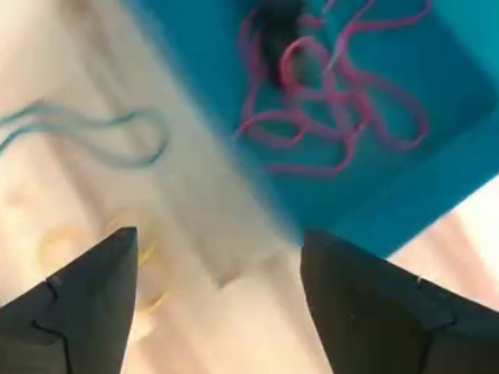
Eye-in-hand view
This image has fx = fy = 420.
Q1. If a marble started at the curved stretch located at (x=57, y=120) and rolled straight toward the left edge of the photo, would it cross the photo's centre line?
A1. No

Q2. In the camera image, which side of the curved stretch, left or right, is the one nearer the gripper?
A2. Right

